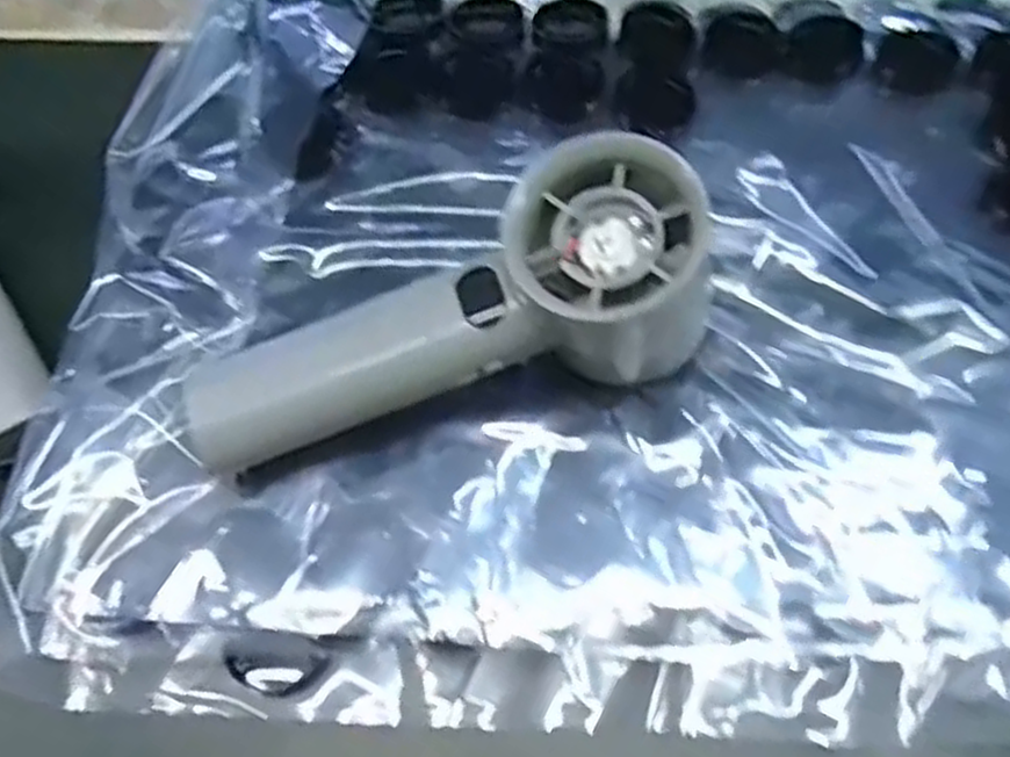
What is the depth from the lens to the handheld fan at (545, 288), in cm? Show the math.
Edge pixels: (191, 375), (711, 260)
Real size parallel to the image plane ≈ 15.2 cm
Size in the image = √((711 - 191)² + (375 - 260)²) = 533 px
Focal length ≈ 900 px
Distance = focal length × real size / size in the image = 900 × 15.2 / 533 = 25.7 cm
